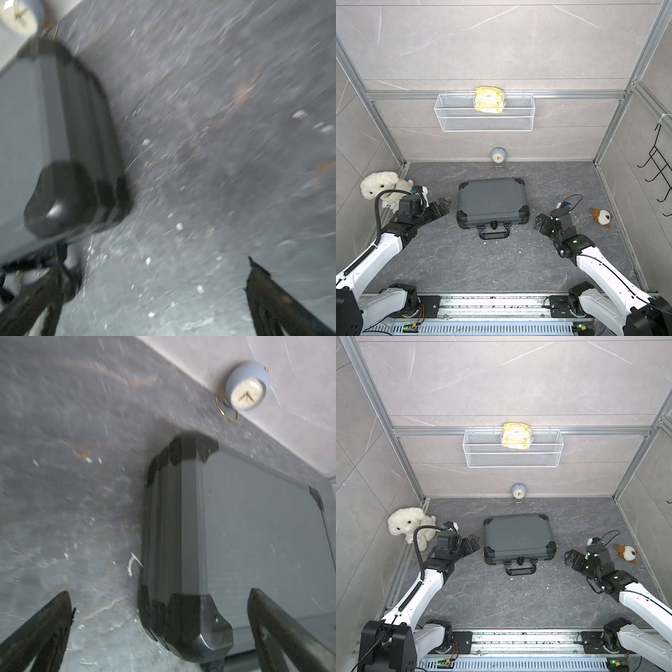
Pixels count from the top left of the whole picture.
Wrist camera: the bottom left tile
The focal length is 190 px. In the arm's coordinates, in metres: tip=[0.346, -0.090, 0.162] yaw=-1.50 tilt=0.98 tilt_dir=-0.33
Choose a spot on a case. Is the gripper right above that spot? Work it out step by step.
Case: pixel (185, 615)
Going straight down, the gripper lands at: (95, 594)
Gap right in the picture: about 0.056 m
Gap up in the picture: about -0.014 m
Picture right, in the arm's axes = (cos(yaw), sin(yaw)) = (cos(-1.50), sin(-1.50)) = (0.071, -0.997)
Picture up, in the arm's axes = (-sin(yaw), cos(yaw)) = (0.997, 0.071)
Move = gap right * picture right + gap up * picture up = 0.056 * (0.071, -0.997) + (-0.014) * (0.997, 0.071) = (-0.010, -0.057) m
Target = tip + move = (0.346, -0.090) + (-0.010, -0.057) = (0.336, -0.147) m
Length of the move = sqrt((-0.010)^2 + (-0.057)^2) = 0.058 m
Lined up (within 0.02 m)? 0.058 >= 0.02, so no
